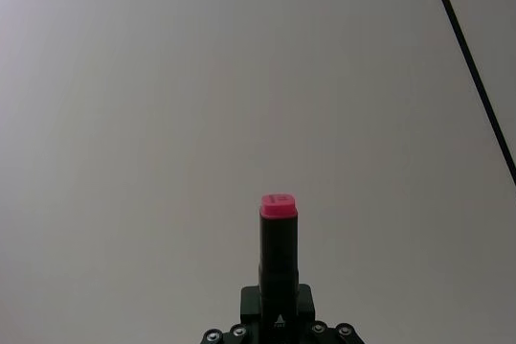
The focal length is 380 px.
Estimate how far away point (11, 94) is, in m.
0.461
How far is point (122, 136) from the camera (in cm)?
40.2
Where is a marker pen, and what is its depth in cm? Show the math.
Pixel: (279, 270)
Opposite edges: (259, 283), (298, 283)
Size in pixels = 298 - 259 = 39 px
Physical size ≈ 1.5 cm
Depth = focal length × physical size / size in pixels = 380 × 1.5 / 39 = 14.6 cm
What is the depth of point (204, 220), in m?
0.391
